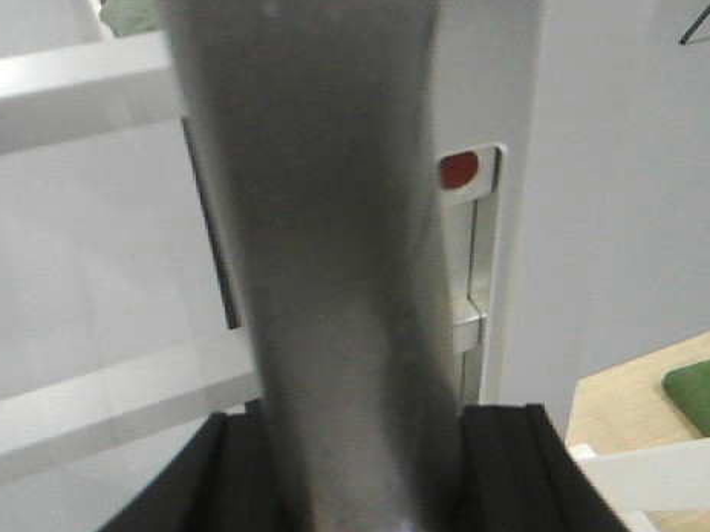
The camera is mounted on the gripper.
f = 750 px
Compare the point at x=263, y=95 with the point at x=519, y=494: which one is closer to the camera?
a) the point at x=263, y=95
b) the point at x=519, y=494
a
Is the point at x=577, y=308 less than 6 inches from the camera?
a) No
b) Yes
a
Which is closer: the grey handle at x=332, y=242, the point at x=637, y=424?
a) the grey handle at x=332, y=242
b) the point at x=637, y=424
a
Distance of the point at x=429, y=523 from the lens?
a) 4.0 inches
b) 7.8 inches
a
At what distance from the camera does the point at x=648, y=366 appear?
a) 29.4 inches
b) 53.1 inches
c) 96.0 inches
b
Range to the point at x=375, y=483?
a) 5.4 inches
b) 1.6 inches
c) 3.6 inches
d) 2.4 inches
c
